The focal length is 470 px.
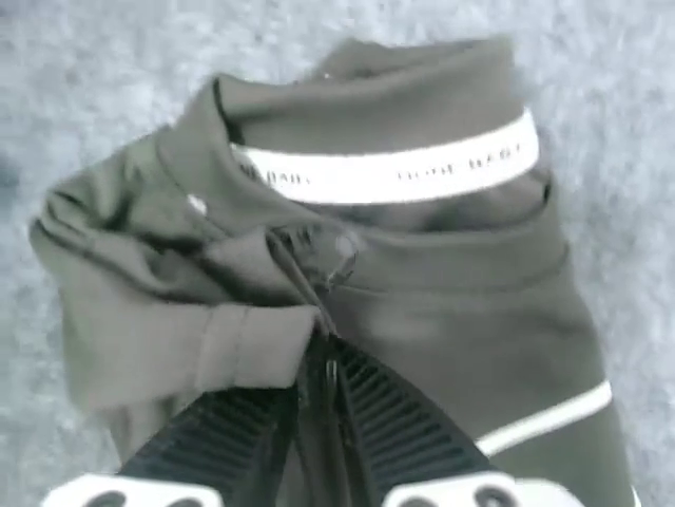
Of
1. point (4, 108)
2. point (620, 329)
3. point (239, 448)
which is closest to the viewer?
point (239, 448)

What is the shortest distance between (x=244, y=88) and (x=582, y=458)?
5.31 inches

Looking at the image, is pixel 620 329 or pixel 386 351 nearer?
pixel 386 351

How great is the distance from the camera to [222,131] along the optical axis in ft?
0.373

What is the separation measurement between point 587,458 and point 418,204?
8.7cm

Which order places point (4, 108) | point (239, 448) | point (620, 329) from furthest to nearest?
point (620, 329) → point (4, 108) → point (239, 448)

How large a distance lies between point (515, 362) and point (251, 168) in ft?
0.285

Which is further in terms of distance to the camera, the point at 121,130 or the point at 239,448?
the point at 121,130

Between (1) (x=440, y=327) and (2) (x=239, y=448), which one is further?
(1) (x=440, y=327)

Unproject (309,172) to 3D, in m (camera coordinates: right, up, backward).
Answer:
(-0.010, 0.021, -0.121)

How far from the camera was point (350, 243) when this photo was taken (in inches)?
4.80

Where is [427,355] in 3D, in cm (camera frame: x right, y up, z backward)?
(2.1, -2.7, -12.7)

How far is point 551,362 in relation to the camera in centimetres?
13.1

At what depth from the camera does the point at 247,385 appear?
104 millimetres

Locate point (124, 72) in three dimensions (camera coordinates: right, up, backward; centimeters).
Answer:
(-5.6, 4.6, -12.0)

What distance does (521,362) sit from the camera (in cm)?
13.0

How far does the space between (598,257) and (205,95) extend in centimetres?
12.1

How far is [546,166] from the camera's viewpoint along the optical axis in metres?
0.137

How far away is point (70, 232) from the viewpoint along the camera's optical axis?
11.3cm

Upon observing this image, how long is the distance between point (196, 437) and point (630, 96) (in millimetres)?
143

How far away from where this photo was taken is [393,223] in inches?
4.85

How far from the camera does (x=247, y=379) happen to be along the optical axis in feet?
0.342
